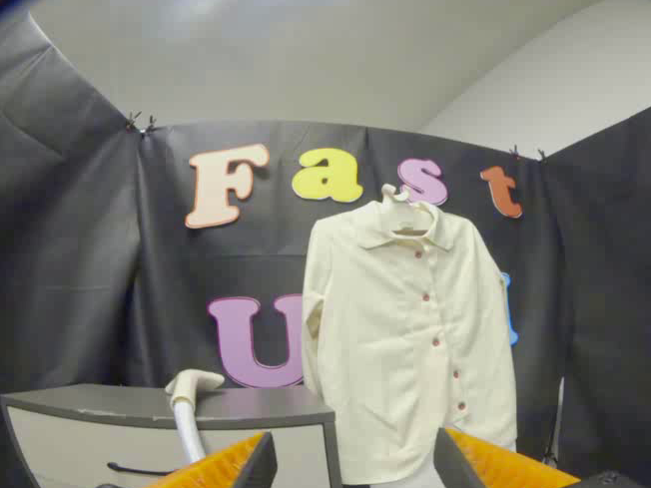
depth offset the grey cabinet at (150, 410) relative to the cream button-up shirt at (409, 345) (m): -0.179
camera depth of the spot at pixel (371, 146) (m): 1.204
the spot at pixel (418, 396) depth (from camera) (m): 0.498
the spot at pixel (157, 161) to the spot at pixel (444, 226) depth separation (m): 0.332
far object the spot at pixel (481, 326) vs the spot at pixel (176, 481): spot at pixel (481, 326)
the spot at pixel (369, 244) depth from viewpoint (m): 0.632
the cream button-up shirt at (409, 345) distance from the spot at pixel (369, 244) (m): 0.233
